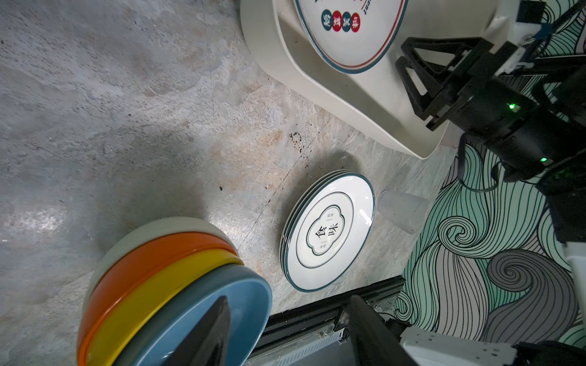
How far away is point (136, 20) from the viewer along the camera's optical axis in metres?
0.15

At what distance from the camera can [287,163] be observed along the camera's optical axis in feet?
0.91

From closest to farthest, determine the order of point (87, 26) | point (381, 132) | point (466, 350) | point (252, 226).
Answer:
point (87, 26)
point (381, 132)
point (252, 226)
point (466, 350)

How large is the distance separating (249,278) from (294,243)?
6.25 inches

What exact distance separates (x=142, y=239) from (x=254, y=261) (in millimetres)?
176

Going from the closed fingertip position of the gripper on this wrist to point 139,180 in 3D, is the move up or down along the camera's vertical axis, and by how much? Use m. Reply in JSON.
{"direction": "up", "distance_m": 0.057}

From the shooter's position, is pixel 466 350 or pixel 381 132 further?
pixel 466 350

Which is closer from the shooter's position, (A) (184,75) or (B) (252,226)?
(A) (184,75)

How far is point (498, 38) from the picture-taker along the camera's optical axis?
0.25 metres

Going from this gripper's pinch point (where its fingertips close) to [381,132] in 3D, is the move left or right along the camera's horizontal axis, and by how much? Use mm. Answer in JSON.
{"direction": "right", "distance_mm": 116}

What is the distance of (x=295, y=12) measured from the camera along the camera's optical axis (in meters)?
0.21

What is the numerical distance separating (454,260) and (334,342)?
47.3cm

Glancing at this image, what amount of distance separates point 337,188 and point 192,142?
0.22 metres

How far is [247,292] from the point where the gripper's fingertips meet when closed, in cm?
9.0

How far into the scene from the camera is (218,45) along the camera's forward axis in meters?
0.19

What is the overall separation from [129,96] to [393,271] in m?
0.77

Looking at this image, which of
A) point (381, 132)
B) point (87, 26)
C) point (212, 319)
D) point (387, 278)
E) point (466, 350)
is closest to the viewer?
point (212, 319)

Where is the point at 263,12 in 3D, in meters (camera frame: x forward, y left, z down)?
(0.145, 0.018, -0.116)

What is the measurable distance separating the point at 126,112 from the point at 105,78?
2.4 centimetres

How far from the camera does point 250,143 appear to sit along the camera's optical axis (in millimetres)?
236

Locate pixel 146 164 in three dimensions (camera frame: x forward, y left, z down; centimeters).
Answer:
(18.5, 12.7, -2.0)

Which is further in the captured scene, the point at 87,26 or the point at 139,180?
the point at 139,180

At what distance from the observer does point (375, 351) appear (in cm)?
6.5

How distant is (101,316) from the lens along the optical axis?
0.11 m

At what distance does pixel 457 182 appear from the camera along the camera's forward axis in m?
0.70

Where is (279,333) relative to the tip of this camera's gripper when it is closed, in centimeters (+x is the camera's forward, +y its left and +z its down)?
(30.2, 1.5, 21.0)

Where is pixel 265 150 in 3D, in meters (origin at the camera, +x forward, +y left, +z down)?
(0.251, 0.028, -0.043)
